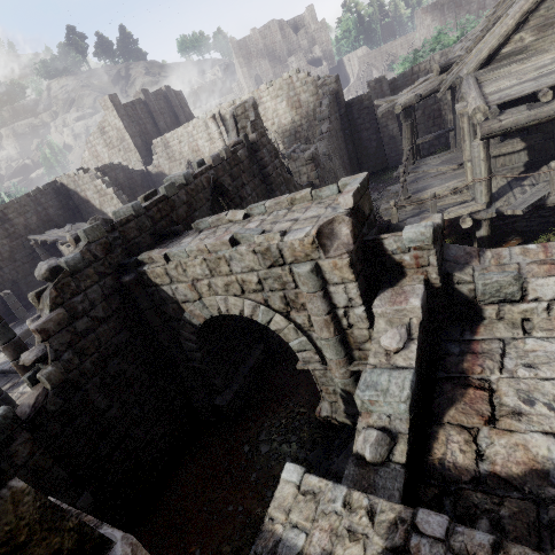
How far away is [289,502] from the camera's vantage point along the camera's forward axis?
4138 mm

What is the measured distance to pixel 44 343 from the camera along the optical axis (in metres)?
7.06

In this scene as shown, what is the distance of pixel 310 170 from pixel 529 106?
469 inches

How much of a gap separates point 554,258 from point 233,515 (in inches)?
299

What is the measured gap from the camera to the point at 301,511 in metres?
3.97

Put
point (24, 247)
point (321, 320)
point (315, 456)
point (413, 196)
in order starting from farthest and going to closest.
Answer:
point (24, 247) → point (413, 196) → point (315, 456) → point (321, 320)

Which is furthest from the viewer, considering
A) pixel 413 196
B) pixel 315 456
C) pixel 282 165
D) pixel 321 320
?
pixel 282 165

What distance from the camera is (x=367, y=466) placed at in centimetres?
482

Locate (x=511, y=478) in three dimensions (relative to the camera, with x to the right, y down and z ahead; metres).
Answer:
(2.78, 2.40, 4.42)

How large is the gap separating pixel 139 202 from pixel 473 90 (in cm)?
967

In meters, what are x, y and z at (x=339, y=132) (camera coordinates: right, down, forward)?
(4.43, -10.46, 27.86)

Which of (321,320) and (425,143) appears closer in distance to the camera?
(321,320)

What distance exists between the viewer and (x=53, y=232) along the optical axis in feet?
79.1

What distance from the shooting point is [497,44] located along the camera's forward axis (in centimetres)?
1147

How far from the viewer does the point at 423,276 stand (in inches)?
262

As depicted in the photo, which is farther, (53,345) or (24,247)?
(24,247)

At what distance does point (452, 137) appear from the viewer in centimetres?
2551

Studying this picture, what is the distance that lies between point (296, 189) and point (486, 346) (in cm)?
1404

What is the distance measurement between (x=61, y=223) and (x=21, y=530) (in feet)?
104

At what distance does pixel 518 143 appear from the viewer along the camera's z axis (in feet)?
39.7

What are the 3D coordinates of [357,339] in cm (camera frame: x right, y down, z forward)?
(147, 118, 692)

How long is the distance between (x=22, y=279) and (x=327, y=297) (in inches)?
1025

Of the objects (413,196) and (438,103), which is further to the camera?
(438,103)
